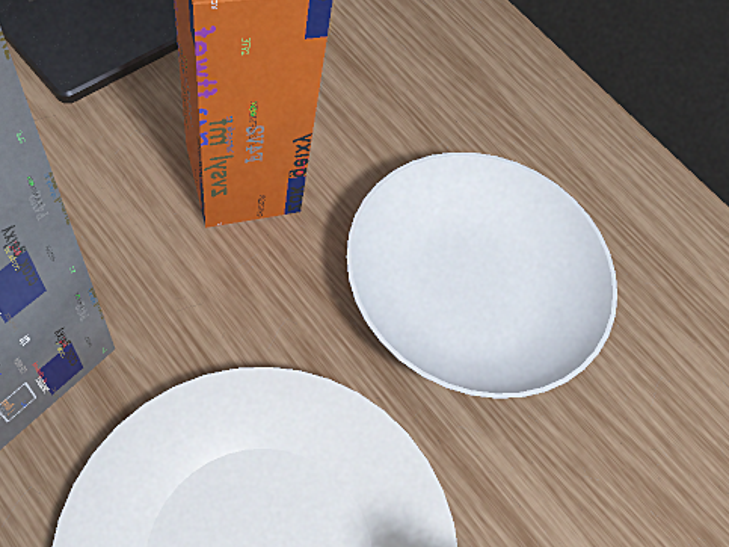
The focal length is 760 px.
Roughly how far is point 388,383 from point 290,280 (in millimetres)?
96

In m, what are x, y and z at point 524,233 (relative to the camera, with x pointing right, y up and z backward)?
(0.114, 0.028, -0.547)

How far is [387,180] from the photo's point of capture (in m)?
0.52

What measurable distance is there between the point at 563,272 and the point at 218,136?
0.25 metres

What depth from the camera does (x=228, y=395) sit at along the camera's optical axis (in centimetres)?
45.2

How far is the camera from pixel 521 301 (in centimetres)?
52.6

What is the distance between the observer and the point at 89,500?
411 millimetres

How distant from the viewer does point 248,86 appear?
0.41 meters

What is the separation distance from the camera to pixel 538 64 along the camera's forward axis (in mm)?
640

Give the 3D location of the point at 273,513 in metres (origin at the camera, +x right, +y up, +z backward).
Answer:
(-0.052, -0.138, -0.433)

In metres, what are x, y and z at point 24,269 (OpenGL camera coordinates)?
(-0.150, 0.002, -0.332)

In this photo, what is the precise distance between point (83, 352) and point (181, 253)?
0.10 meters

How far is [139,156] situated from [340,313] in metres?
0.18

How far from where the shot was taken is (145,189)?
1.723ft

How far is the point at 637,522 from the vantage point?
469mm

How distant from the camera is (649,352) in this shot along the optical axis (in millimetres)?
527

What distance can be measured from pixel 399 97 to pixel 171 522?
35.7 centimetres
